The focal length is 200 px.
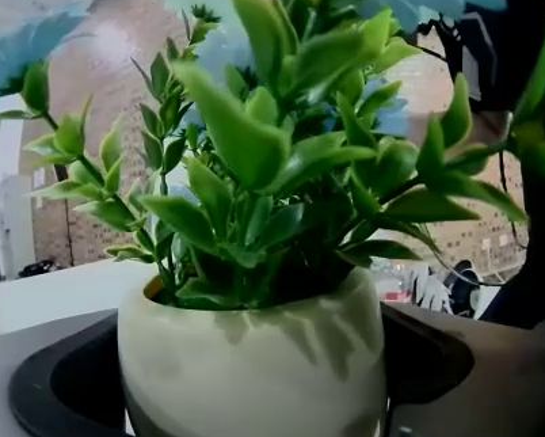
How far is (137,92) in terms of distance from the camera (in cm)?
175.7

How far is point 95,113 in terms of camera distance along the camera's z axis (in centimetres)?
185.9

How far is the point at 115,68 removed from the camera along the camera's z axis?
1793 mm

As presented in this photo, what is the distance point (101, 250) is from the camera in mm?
1925

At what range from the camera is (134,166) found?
5.896 feet

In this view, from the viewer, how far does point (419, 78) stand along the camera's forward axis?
1.384 meters

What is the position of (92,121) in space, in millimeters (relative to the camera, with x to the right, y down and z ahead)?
(-2232, -1206, 1869)

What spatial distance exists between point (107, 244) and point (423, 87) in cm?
352.5

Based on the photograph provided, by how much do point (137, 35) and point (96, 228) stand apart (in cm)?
249.9

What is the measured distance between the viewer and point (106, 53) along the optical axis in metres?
1.813

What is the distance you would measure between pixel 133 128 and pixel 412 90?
2708mm

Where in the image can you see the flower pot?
(252, 386)

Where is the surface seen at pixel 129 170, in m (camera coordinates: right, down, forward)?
(-1.476, -0.493, 1.808)

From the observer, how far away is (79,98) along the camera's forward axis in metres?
1.901
